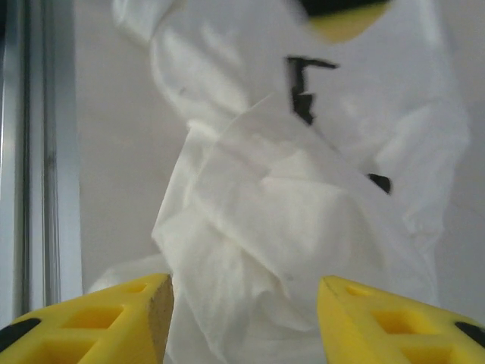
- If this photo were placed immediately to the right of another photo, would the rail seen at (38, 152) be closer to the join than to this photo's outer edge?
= yes
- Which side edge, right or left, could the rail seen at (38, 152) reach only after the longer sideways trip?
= right
